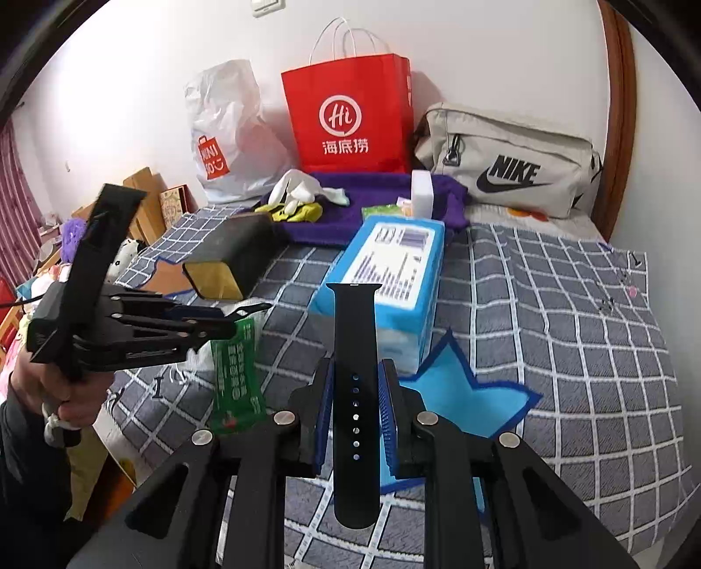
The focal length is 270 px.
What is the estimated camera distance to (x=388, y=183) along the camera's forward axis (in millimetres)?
474

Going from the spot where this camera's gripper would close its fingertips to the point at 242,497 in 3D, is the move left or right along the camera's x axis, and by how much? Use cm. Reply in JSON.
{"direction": "left", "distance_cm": 2.7}

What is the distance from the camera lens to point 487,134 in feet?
1.190

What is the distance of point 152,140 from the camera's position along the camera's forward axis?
66.4 cm

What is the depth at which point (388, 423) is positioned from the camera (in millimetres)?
83

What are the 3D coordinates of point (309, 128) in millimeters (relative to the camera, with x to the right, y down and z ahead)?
(-95, -342, 464)

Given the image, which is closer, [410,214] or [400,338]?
[400,338]

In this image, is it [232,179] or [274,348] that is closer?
[274,348]

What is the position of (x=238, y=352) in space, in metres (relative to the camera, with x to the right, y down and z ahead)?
(-0.112, 0.052, 0.238)

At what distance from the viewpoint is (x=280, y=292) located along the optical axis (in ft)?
1.024

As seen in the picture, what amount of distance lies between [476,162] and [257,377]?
0.460 m

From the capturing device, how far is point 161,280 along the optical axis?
1.208 feet

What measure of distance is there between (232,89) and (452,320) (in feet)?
1.822

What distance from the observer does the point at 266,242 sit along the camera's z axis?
34.4cm

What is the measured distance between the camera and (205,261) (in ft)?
0.893

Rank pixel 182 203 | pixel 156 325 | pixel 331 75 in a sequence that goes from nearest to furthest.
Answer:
pixel 156 325 → pixel 331 75 → pixel 182 203

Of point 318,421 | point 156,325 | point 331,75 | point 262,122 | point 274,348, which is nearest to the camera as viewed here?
point 318,421

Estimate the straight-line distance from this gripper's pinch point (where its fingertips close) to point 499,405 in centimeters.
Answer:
12.5

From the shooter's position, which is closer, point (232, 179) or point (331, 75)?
point (331, 75)

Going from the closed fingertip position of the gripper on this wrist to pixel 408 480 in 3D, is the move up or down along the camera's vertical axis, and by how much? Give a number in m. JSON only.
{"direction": "down", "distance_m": 0.087}

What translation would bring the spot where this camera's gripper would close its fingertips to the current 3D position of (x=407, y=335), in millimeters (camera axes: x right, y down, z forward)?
(35, -10, 56)

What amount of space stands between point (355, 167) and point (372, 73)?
0.651 feet

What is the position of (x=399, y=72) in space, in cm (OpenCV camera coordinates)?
(7.8, -40.7, 35.5)

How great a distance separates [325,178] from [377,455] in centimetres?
51.3

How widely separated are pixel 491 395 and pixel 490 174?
380 millimetres

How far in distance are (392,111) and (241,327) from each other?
0.427m

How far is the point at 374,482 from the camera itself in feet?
0.308
